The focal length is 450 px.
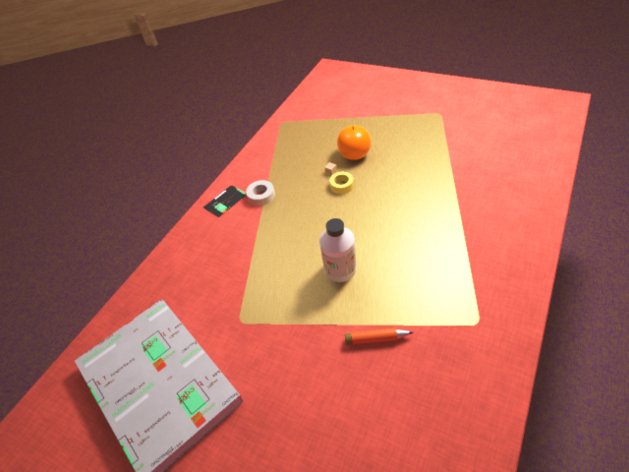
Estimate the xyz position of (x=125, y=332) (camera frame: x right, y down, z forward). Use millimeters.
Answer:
(-319, 163, 755)

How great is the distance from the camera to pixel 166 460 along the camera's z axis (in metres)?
0.62

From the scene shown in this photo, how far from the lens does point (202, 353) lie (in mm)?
712

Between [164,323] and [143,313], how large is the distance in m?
0.05

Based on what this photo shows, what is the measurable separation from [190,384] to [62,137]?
7.534 ft

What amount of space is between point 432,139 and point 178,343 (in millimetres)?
703

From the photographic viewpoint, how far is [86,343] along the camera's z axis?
2.558 ft

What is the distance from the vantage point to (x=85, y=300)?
5.582 ft

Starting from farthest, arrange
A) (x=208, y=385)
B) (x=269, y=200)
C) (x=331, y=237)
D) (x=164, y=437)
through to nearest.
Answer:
(x=269, y=200) → (x=331, y=237) → (x=208, y=385) → (x=164, y=437)

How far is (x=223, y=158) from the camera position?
2.17 m

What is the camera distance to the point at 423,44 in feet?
8.75

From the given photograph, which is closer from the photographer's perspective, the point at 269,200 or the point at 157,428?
the point at 157,428

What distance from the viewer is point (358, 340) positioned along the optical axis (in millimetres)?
705

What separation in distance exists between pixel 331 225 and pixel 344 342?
0.19 metres

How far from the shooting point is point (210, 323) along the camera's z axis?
0.78m

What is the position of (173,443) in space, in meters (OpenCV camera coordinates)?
(-0.197, 0.290, 0.625)

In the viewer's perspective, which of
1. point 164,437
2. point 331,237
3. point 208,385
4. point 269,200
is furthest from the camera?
point 269,200

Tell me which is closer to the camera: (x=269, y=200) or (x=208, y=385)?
(x=208, y=385)

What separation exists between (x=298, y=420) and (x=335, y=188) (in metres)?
0.47

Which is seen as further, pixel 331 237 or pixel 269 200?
pixel 269 200

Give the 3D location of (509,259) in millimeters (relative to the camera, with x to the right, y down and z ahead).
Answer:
(344, 41, 790)

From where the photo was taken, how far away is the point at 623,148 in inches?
74.33

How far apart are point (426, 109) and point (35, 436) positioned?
1.03 meters
